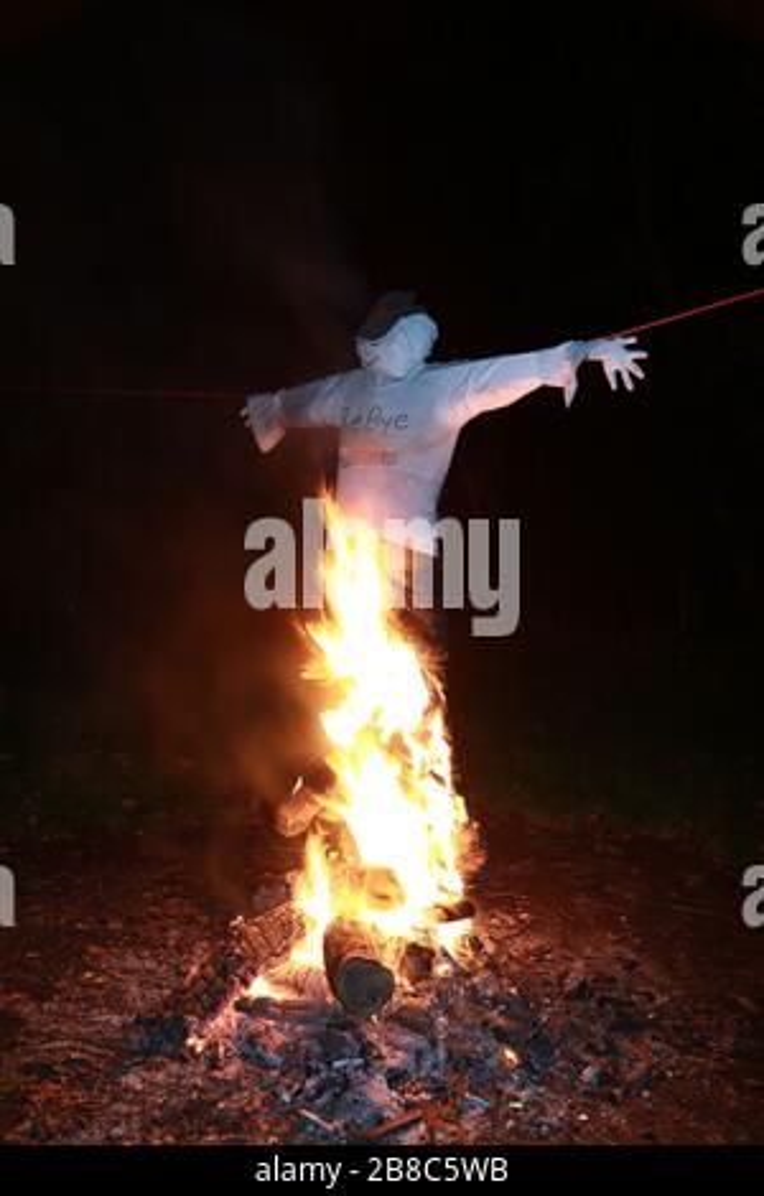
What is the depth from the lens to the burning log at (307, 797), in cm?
567.6
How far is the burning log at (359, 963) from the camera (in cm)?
450.4
